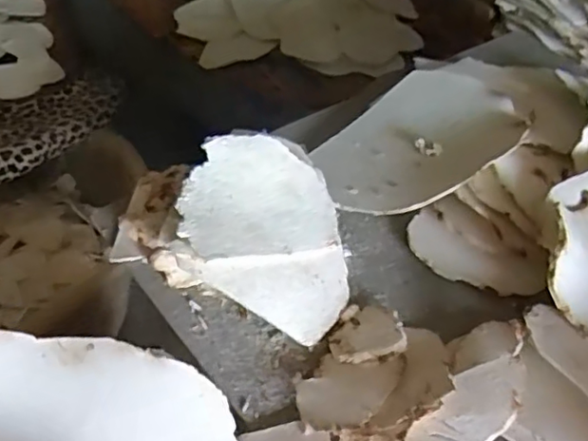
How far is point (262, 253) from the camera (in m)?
0.47
